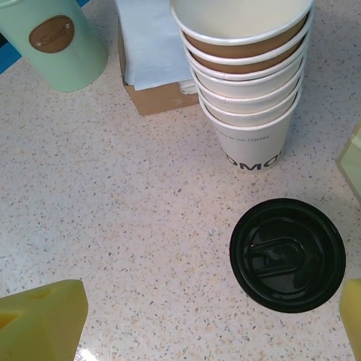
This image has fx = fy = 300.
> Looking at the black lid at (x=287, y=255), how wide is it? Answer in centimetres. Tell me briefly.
About 9.1 centimeters.
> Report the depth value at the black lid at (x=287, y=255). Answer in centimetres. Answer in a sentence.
I'd estimate 25.3 centimeters.
